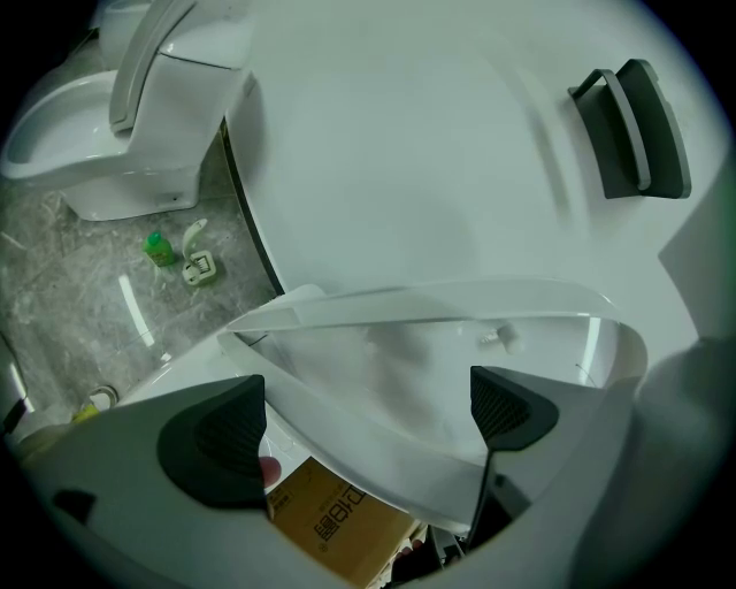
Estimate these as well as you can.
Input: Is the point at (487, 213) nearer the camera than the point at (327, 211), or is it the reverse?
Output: point at (487, 213)
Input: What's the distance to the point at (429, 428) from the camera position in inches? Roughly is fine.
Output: 8
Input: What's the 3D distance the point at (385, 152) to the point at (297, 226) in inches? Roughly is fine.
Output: 13
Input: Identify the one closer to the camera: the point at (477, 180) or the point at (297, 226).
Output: point at (477, 180)
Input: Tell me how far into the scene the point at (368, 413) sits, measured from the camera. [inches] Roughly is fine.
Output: 10
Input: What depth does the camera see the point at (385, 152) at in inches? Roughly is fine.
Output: 10
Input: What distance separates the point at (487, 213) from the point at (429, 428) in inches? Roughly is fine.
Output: 13
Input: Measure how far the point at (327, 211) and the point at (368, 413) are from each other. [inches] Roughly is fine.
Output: 17
